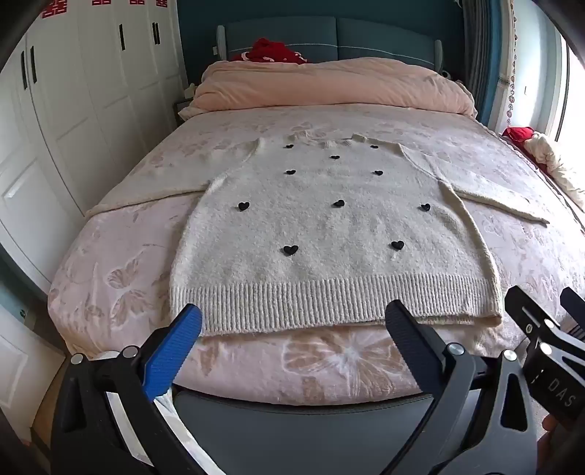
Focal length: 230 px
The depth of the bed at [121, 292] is 10.3 inches.
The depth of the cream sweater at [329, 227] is 13.1 inches.
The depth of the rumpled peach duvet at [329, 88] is 34.3 inches.
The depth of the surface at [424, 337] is 2.8 inches.
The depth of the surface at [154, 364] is 2.4 inches.
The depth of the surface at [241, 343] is 9.0 inches.
